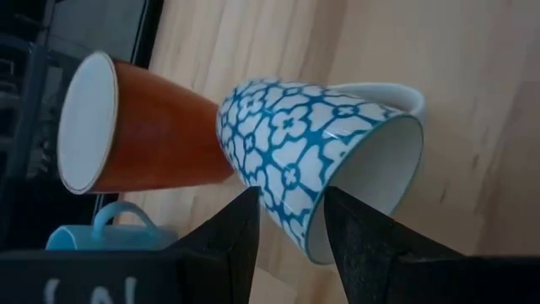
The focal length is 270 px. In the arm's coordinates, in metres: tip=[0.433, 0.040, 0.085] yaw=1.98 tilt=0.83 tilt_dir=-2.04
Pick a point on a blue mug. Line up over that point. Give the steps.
Blue mug: pixel (99, 236)
Going straight down, the gripper lands at: (298, 202)
Offset right in the image: about -0.196 m
Offset up in the image: about -0.017 m
Image right, in the arm's axes = (cos(yaw), sin(yaw)) = (cos(1.98), sin(1.98)) = (-0.398, 0.917)
Image up, in the arm's axes = (-sin(yaw), cos(yaw)) = (-0.917, -0.398)
Move = offset right * image right + offset up * image up = -0.196 * (-0.398, 0.917) + (-0.017) * (-0.917, -0.398) = (0.094, -0.173) m
New position = tip + move = (0.433, 0.040) + (0.094, -0.173) = (0.527, -0.133) m
Length of the move = sqrt(0.094^2 + (-0.173)^2) = 0.197 m
Lined up before moving (within 0.02 m)? 0.197 >= 0.02, so no
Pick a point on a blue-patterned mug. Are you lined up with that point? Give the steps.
Blue-patterned mug: pixel (308, 136)
Going straight down, the gripper lands at: (298, 202)
Offset right in the image: about 0.005 m
Offset up in the image: about 0.027 m
Image right, in the arm's axes = (cos(yaw), sin(yaw)) = (cos(1.98), sin(1.98)) = (-0.398, 0.917)
Image up, in the arm's axes = (-sin(yaw), cos(yaw)) = (-0.917, -0.398)
Move = offset right * image right + offset up * image up = 0.005 * (-0.398, 0.917) + 0.027 * (-0.917, -0.398) = (-0.027, -0.006) m
New position = tip + move = (0.433, 0.040) + (-0.027, -0.006) = (0.406, 0.034) m
Length of the move = sqrt((-0.027)^2 + (-0.006)^2) = 0.028 m
Lined up (within 0.02 m)? 0.028 >= 0.02, so no
